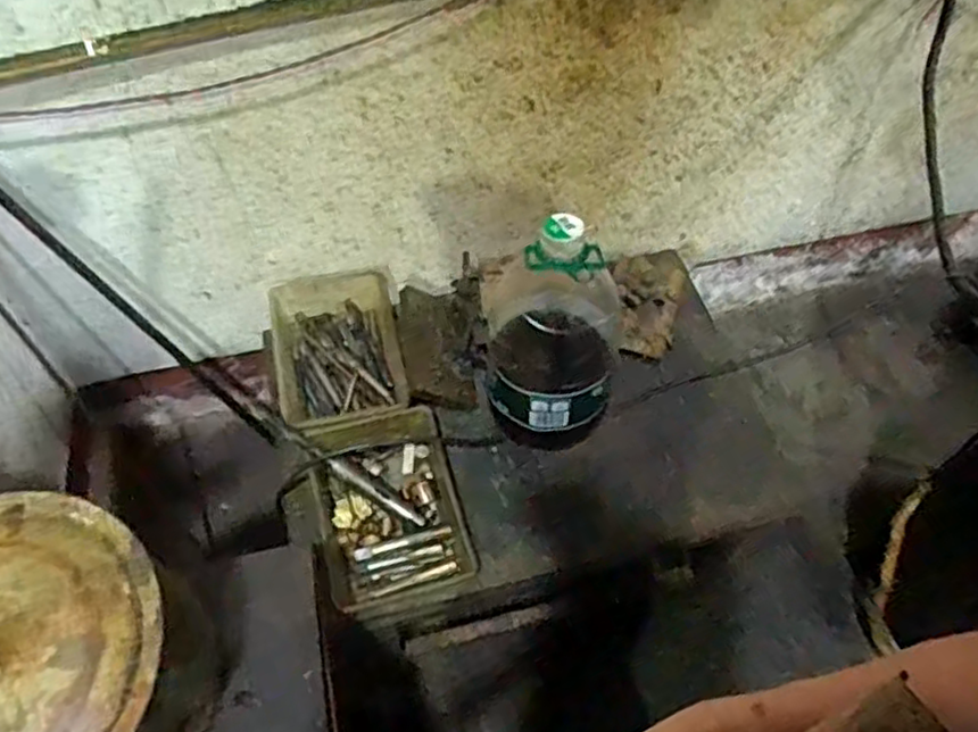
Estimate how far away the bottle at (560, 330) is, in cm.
98.2
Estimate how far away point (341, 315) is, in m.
1.078
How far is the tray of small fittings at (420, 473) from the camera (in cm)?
100.7
